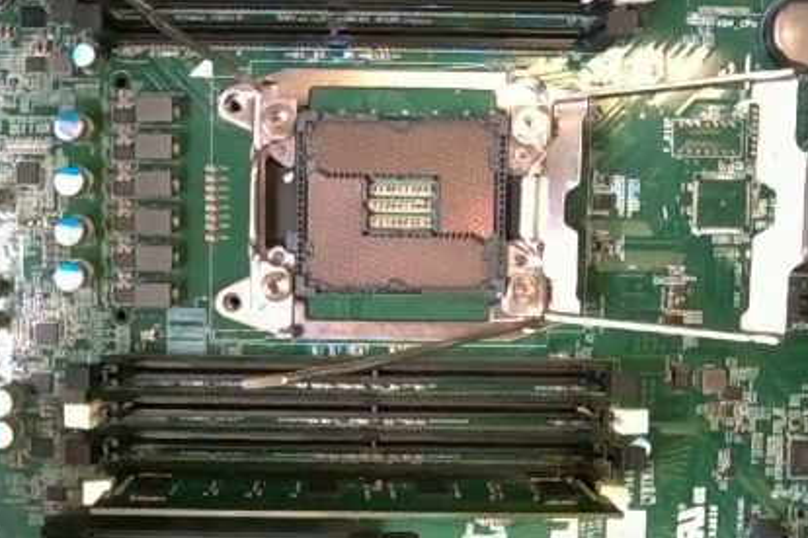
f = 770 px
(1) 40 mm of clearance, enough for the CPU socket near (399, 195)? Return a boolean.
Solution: false
